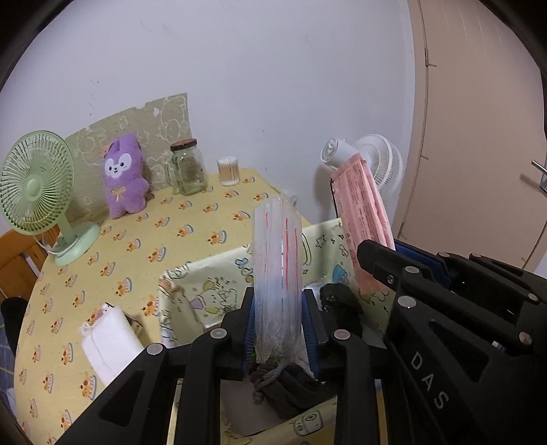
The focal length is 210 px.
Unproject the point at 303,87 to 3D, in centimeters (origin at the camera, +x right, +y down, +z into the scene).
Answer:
(9.2, -51.7, 57.7)

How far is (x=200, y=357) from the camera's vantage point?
0.061 meters

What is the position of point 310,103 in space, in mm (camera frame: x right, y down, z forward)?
(121, -476, 625)

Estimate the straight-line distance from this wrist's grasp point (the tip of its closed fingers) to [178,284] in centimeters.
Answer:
9.5

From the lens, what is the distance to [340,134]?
0.742m

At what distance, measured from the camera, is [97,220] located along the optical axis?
1.493 ft

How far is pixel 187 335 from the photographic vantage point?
0.150 meters

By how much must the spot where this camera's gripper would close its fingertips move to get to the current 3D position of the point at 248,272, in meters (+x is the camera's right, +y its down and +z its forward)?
(-0.026, -0.003, 0.066)

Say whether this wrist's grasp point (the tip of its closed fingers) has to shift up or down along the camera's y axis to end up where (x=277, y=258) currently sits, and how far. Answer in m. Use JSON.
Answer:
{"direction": "up", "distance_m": 0.024}

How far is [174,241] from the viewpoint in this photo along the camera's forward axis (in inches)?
14.36

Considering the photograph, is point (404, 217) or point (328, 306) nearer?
point (328, 306)

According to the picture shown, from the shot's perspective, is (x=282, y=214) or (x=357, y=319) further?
(x=357, y=319)

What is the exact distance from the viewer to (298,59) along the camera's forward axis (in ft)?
1.669

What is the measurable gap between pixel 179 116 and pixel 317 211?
675 mm

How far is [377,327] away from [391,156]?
0.561 metres

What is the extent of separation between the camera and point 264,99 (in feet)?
1.842

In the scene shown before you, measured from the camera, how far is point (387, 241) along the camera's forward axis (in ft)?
0.370

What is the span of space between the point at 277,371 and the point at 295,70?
30.35 inches

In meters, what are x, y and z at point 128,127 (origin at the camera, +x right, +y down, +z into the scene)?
(-0.422, -0.320, 0.428)

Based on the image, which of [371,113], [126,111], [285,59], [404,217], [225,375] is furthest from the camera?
[404,217]

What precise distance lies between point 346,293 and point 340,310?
0.023 meters

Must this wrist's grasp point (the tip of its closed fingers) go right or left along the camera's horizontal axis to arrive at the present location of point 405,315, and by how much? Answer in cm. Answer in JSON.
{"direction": "right", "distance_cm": 4.2}

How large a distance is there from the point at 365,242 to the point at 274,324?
0.071 m

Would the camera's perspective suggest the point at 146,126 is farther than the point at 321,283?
Yes

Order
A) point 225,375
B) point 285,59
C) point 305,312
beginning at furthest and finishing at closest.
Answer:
point 285,59
point 305,312
point 225,375

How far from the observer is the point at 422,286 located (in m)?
0.068

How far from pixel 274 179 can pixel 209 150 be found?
259 millimetres
